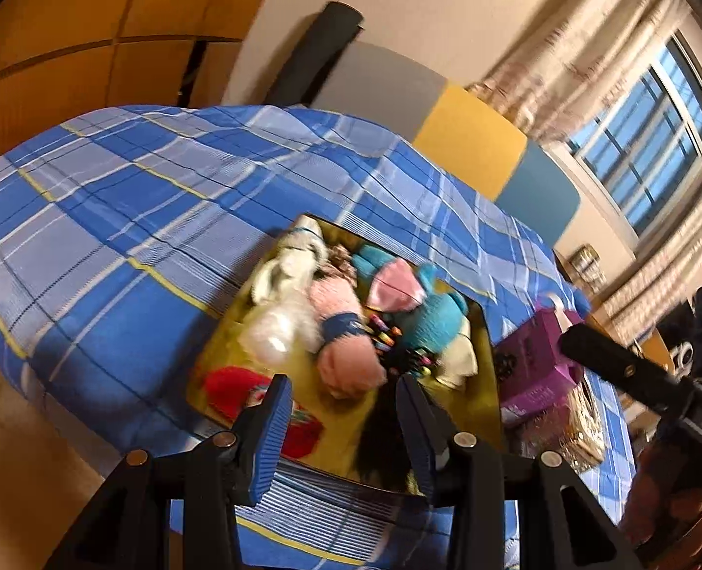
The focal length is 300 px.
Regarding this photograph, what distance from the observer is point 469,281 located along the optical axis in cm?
53.9

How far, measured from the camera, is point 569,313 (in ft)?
0.987

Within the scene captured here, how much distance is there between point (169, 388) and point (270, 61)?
141.1 cm

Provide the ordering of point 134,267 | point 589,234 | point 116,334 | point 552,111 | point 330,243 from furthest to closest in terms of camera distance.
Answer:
point 589,234
point 552,111
point 330,243
point 134,267
point 116,334

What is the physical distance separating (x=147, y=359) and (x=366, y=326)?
8.24 inches

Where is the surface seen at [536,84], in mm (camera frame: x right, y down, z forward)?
(754, -826, 848)

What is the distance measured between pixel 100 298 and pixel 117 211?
0.141 m

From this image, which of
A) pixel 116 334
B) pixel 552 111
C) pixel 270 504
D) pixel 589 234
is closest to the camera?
pixel 270 504

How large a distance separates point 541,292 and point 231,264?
0.790 m

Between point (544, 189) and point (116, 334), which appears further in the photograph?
point (544, 189)

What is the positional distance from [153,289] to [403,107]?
0.981 metres

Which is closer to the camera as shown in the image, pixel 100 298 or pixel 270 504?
pixel 270 504

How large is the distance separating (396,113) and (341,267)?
0.817 metres

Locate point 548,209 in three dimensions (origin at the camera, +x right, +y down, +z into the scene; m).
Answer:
(0.806, -0.320, 1.012)

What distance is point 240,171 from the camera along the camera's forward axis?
0.439 metres

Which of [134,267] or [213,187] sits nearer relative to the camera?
[134,267]

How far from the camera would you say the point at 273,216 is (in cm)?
40.9

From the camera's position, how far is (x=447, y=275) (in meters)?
0.515

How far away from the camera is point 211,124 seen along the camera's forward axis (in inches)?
21.95

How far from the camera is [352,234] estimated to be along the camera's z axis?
0.374 m

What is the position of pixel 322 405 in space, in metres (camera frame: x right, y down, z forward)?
(-0.025, 0.105, 0.248)

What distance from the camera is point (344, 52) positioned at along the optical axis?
2.764 feet

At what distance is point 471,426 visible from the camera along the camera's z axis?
11.16 inches
